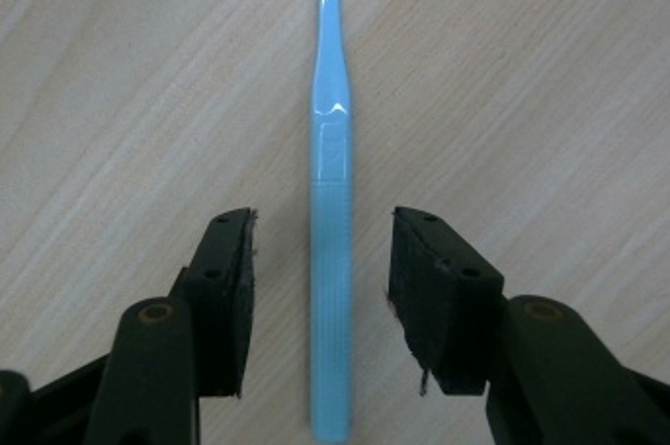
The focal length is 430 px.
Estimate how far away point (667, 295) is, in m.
0.14
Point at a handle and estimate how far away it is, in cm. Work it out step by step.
Location: (331, 270)
Edges: (310, 209), (349, 209)
Size in the image = 349 - 310 = 39 px
Real size ~ 1.2 cm
Distance from the camera = focal length * real size / size in the image = 430 * 1.2 / 39 = 13.2 cm
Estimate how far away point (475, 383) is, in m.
0.07
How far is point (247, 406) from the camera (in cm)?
14.2
